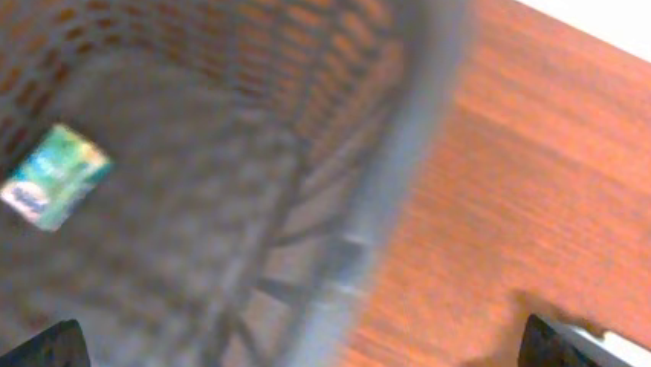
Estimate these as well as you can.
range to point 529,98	0.537 m
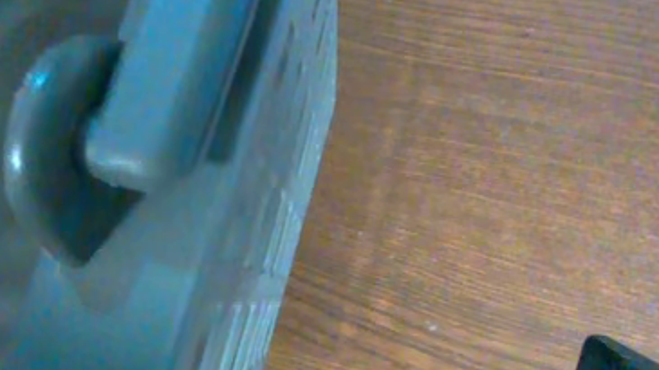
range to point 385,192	0.331 m
